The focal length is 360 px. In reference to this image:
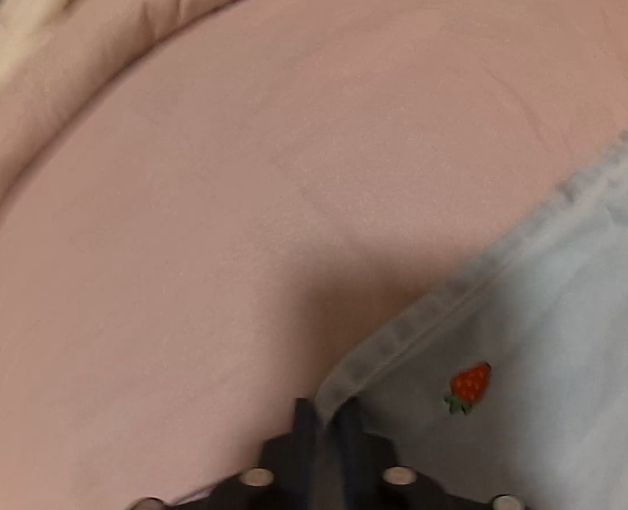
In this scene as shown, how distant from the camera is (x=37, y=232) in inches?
8.14

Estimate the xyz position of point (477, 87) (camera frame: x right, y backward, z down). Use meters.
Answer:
(0.076, -0.144, -0.084)

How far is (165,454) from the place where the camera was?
116 mm

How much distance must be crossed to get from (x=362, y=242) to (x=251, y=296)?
4.6 cm

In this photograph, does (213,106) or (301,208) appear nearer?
(301,208)

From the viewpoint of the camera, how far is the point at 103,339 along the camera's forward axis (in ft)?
0.483

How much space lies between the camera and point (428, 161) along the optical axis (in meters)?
0.134

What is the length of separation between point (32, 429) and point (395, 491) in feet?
0.690

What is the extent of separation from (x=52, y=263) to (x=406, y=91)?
0.228 meters

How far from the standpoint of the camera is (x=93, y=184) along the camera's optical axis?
19.9cm

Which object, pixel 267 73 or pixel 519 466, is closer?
pixel 519 466

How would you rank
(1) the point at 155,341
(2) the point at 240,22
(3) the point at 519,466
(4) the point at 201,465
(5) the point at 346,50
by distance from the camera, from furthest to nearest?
1. (2) the point at 240,22
2. (5) the point at 346,50
3. (1) the point at 155,341
4. (4) the point at 201,465
5. (3) the point at 519,466

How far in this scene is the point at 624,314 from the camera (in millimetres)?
96

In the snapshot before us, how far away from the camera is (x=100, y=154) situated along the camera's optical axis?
0.211m

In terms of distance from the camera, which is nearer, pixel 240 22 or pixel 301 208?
pixel 301 208

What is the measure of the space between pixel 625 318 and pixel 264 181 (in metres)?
0.160

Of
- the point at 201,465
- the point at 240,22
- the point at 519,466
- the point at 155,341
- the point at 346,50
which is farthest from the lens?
the point at 240,22

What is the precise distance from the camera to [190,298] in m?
0.140

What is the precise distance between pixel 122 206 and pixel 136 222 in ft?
0.070

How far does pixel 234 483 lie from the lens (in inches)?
2.61

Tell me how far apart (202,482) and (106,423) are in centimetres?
5.9

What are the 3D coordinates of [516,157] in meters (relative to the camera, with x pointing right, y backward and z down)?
(0.082, -0.125, -0.044)

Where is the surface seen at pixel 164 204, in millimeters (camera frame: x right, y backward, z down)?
(-75, -167, -28)
